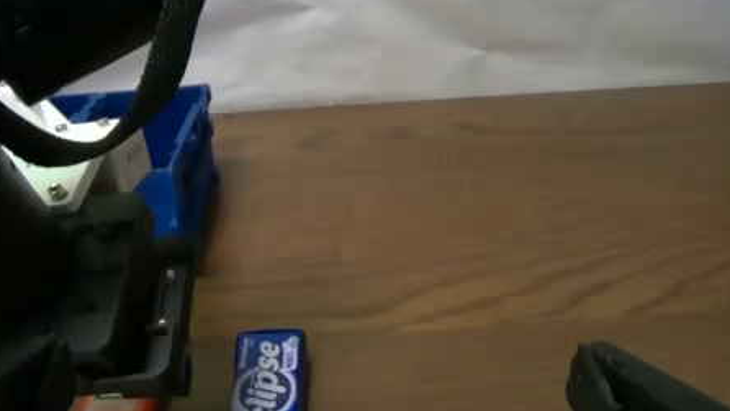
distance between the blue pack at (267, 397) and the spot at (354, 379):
54 mm.
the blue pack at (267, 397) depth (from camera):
261 mm.
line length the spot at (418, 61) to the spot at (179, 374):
467 mm.
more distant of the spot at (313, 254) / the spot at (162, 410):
The spot at (313, 254).
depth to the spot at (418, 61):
575 mm.
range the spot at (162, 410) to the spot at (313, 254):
147 mm.
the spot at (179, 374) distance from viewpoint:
176 mm.
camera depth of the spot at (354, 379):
296 mm.
